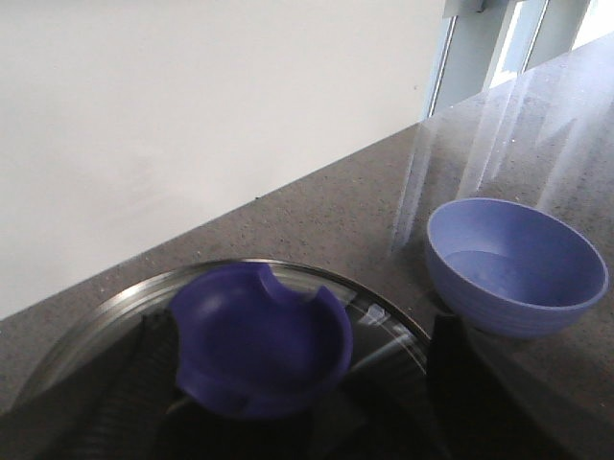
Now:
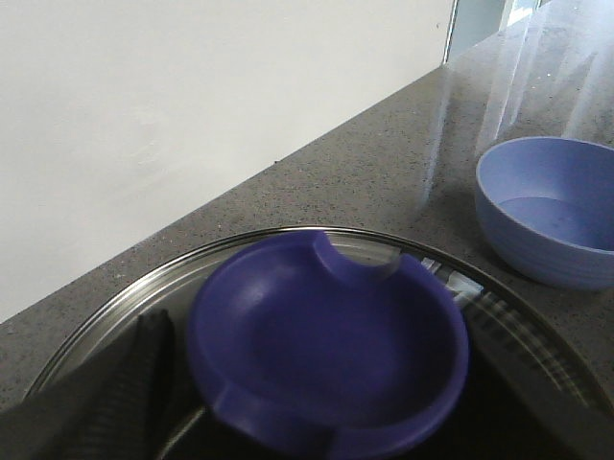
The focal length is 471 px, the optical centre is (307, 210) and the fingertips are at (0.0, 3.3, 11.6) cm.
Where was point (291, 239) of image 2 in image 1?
[242, 267]
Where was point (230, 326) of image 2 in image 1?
[192, 327]
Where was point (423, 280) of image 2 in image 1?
[332, 305]
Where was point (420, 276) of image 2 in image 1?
[330, 302]
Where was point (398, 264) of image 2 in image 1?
[317, 292]
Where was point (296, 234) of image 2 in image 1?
[248, 264]
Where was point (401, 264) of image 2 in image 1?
[319, 292]
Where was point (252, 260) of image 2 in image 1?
[211, 281]
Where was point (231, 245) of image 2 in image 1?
[203, 269]
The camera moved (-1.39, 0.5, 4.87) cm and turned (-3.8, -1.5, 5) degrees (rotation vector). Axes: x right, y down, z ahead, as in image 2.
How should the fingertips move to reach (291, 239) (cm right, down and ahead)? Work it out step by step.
Match in image 1: (242, 267)
Lens distortion: small
With the camera's turn undone = (242, 267) rotated by (3.8, 1.5, -5) degrees = (259, 240)
Parallax in x = 259 - 291 = -32 px
Pixels from centre = 259 - 307 = -48 px
Depth = (focal length * move right - pixels from centre * move ahead) / parallax = (471 * (-1.39) - (-48) * 4.87) / (-32) = (-654.69 - (-233.76)) / (-32) = -420.93 / (-32) = 13.2 cm
Right of the camera = (x - centre x) * depth / focal length = (291 - 307) * 13.2 / 471 = -0.4 cm
Down from the camera = (y - centre y) * depth / focal length = (239 - 210) * 13.2 / 471 = 0.8 cm
From the fingertips = (right, down, depth) - fingertips = (-0.4, 0.8, 13.2) - (0.0, 3.3, 11.6) = (-0.4, -2.5, 1.6) cm
Would closing now pinch that exact spot? no
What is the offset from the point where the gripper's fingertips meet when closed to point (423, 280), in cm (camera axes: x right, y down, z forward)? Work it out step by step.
Match in image 1: (332, 305)
Lens distortion: small
With the camera's turn undone = (332, 305) rotated by (3.8, 1.5, -5) degrees = (351, 270)
Parallax in x = 351 - 423 = -72 px
Pixels from centre = 351 - 307 = 44 px
Depth = (focal length * move right - pixels from centre * move ahead) / parallax = (471 * (-1.39) - 44 * 4.87) / (-72) = (-654.69 - 214.28) / (-72) = -868.97 / (-72) = 12.1 cm
Right of the camera = (x - centre x) * depth / focal length = (423 - 307) * 12.1 / 471 = 3.0 cm
Down from the camera = (y - centre y) * depth / focal length = (280 - 210) * 12.1 / 471 = 1.8 cm
From the fingertips = (right, down, depth) - fingertips = (3.0, 1.8, 12.1) - (0.0, 3.3, 11.6) = (3.0, -1.5, 0.5) cm
Would closing now pinch that exact spot? maybe
